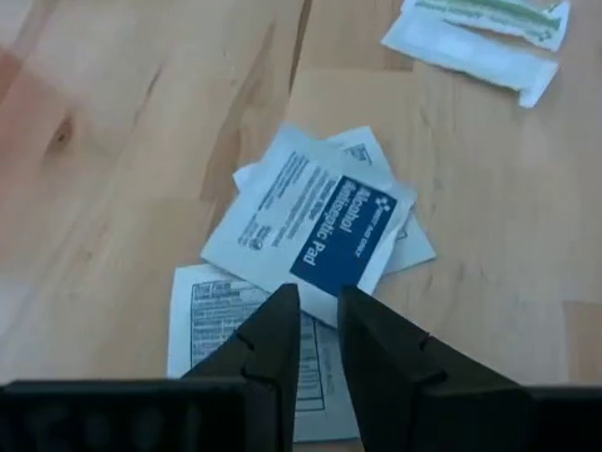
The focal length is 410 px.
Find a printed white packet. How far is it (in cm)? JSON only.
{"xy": [311, 224], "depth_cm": 12.4}
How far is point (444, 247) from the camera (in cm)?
11.9
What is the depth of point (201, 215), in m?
0.133
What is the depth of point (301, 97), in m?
0.150
